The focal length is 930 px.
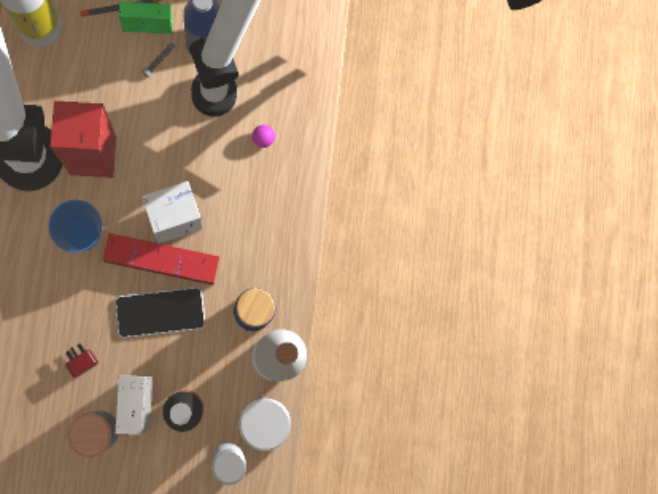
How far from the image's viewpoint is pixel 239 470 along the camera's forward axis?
1399mm

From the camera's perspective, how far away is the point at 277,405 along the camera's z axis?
1.517 meters

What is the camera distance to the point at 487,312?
8.477ft

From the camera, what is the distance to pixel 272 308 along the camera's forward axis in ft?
4.829

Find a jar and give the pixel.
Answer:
(255,308)

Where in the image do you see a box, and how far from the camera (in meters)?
(145, 18), 1.545 meters

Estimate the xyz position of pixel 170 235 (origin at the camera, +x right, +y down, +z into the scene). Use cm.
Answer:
(-26.1, -1.8, 152.5)

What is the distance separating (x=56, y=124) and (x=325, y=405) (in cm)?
133.7

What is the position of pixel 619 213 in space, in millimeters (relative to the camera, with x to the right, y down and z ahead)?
(806, -93, 2668)

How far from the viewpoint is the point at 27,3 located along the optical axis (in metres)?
1.410

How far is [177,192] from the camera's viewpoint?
1.458 meters

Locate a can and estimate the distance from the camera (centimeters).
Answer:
[228, 464], 139.8 centimeters

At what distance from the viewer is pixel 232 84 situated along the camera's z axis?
158.2 centimetres

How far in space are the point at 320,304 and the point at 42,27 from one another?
4.033ft

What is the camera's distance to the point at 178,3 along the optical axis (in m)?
1.627
